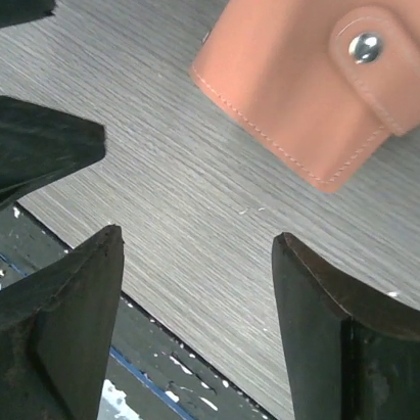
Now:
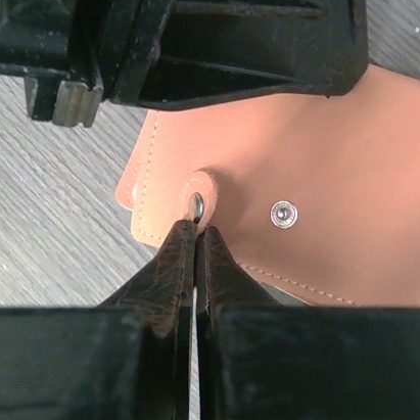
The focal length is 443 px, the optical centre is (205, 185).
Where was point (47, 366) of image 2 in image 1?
on the gripper
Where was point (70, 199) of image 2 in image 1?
[157, 148]
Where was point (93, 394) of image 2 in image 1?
on the gripper
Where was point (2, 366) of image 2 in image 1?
on the gripper
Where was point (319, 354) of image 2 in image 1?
on the gripper
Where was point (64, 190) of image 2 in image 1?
[151, 142]
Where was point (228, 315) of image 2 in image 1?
on the gripper
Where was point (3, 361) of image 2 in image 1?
on the gripper
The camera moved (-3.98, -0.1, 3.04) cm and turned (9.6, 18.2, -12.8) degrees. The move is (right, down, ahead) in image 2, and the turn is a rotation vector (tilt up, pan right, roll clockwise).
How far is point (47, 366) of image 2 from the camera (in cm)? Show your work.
In image 1: it moves with the camera, so can't triangulate
Estimated depth ~ 3.1 cm
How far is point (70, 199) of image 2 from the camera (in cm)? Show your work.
In image 1: (157, 148)
Lens distortion: small
Corrected for the turn = (157, 148) rotated by (-9.6, -18.2, 12.8) degrees = (7, 195)
Disparity in x = 7 - 70 = -63 px
Pixels from centre = 7 - 205 = -198 px
Depth = (focal length * move right - pixels from centre * move ahead) / disparity = (443 * (-3.98) - (-198) * 3.04) / (-63) = (-1763.14 - (-601.92)) / (-63) = -1161.22 / (-63) = 18.4 cm
